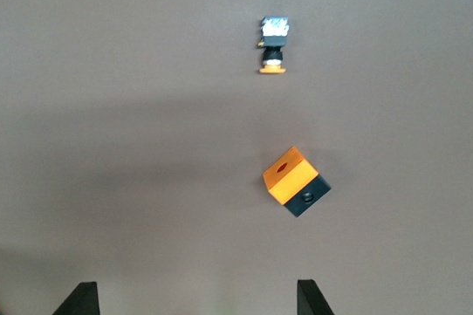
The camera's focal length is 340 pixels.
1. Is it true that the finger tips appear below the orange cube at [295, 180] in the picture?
yes
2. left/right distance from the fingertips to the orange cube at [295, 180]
right 12.5 cm
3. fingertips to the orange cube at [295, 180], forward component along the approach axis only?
33.6 cm
